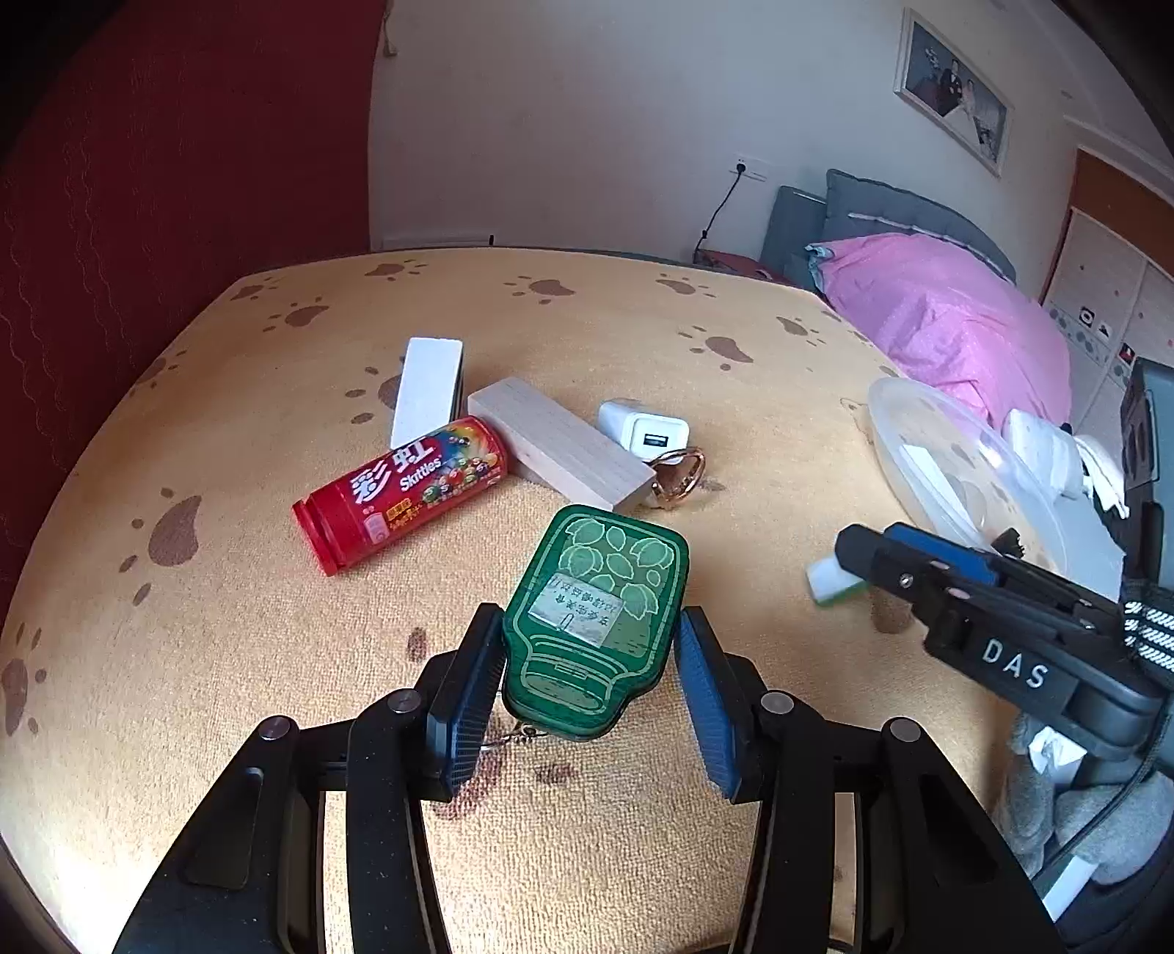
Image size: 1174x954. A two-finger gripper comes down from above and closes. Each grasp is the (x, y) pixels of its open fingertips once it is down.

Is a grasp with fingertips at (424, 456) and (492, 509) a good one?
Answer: Yes

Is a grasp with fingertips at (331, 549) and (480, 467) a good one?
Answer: No

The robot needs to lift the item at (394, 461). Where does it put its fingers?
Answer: [[381, 454], [446, 572]]

